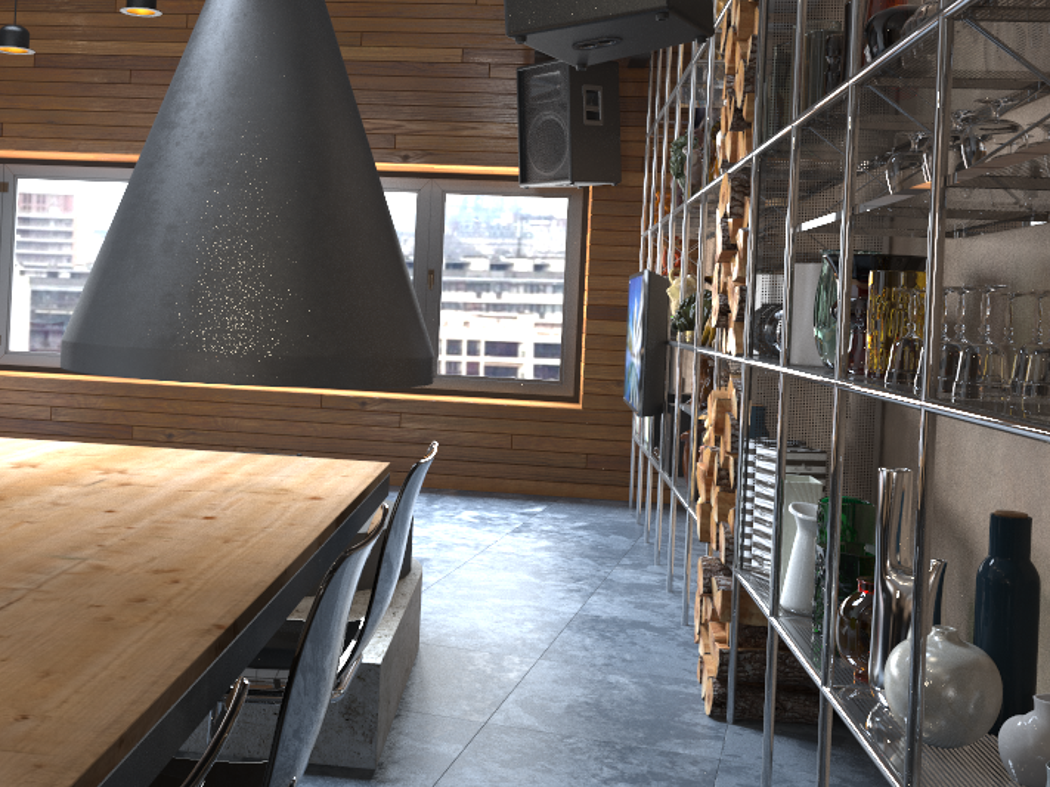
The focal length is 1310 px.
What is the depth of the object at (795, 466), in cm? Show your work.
Opposite edges: (729, 461), (828, 483)
Real size: about 28.0 cm
Apparent size = sqrt((828 - 729)^2 + (483 - 461)^2) = 101 px
Distance from the camera = focal length * real size / apparent size = 1310 * 28.0 / 101 = 363.2 cm
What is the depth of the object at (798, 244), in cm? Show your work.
Opposite edges: (746, 242), (836, 232)
Real size: about 25.0 cm
Apparent size = sqrt((836 - 746)^2 + (242 - 232)^2) = 91 px
Distance from the camera = focal length * real size / apparent size = 1310 * 25.0 / 91 = 359.9 cm
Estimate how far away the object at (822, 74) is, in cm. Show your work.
Opposite edges: (812, 30), (810, 108)
Real size: about 19.4 cm
Apparent size = sqrt((812 - 810)^2 + (108 - 30)^2) = 78 px
Distance from the camera = focal length * real size / apparent size = 1310 * 19.4 / 78 = 325.8 cm
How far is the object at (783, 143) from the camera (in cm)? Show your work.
Opposite edges: (754, 146), (843, 156)
Real size: about 25.3 cm
Apparent size = sqrt((843 - 754)^2 + (156 - 146)^2) = 90 px
Distance from the camera = focal length * real size / apparent size = 1310 * 25.3 / 90 = 368.3 cm
